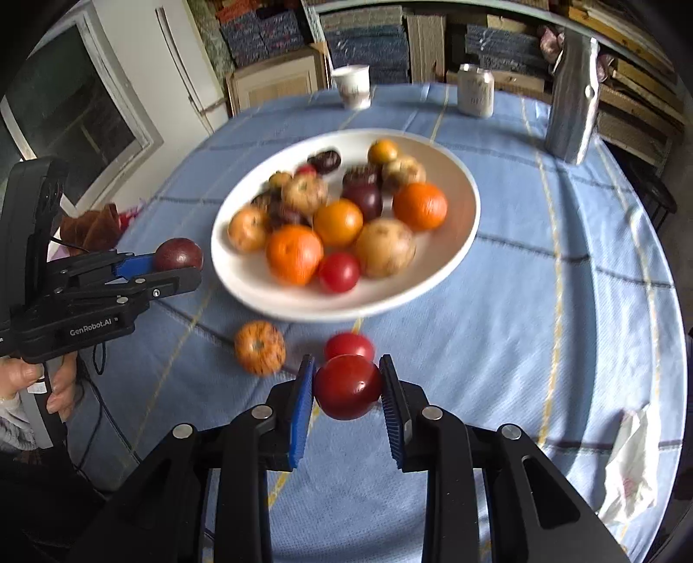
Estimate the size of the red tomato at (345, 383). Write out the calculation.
Real size ≈ 2.7 cm
Edges: (326, 363), (369, 409)
Size in the image = √((369 - 326)² + (409 - 363)²) = 63 px
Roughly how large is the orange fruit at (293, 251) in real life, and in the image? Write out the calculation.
Real size ≈ 4.5 cm
Edges: (279, 279), (306, 227)
Size in the image = √((306 - 279)² + (279 - 227)²) = 59 px
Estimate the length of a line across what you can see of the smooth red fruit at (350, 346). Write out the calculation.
Real size ≈ 3.1 cm
Edges: (325, 345), (373, 347)
Size in the image = √((373 - 325)² + (347 - 345)²) = 48 px
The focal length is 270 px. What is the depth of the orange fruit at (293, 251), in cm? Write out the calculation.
Depth = focal length × real size / size in the image = 270 × 4.5 / 59 = 20.6 cm
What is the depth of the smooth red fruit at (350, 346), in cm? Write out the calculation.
Depth = focal length × real size / size in the image = 270 × 3.1 / 48 = 17.4 cm
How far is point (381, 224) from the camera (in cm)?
18.8
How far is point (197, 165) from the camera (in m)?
0.437
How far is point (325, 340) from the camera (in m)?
0.202
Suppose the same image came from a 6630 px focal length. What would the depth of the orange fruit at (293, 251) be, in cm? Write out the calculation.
Depth = focal length × real size / size in the image = 6630 × 4.5 / 59 = 505.7 cm
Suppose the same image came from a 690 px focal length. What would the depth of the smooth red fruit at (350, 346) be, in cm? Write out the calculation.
Depth = focal length × real size / size in the image = 690 × 3.1 / 48 = 44.6 cm
